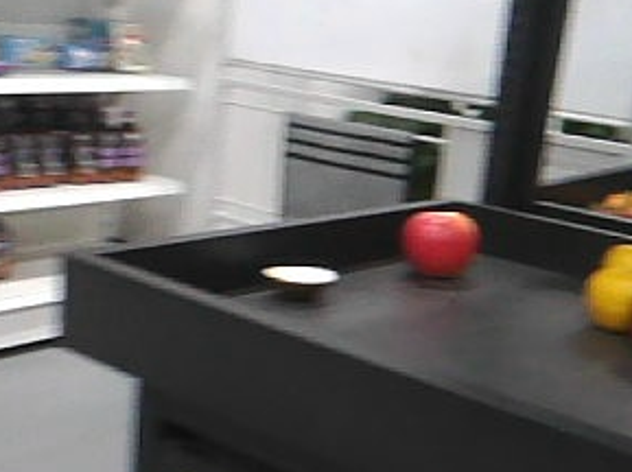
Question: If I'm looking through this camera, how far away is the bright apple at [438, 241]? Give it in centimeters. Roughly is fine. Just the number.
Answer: 137

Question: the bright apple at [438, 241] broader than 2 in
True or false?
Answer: true

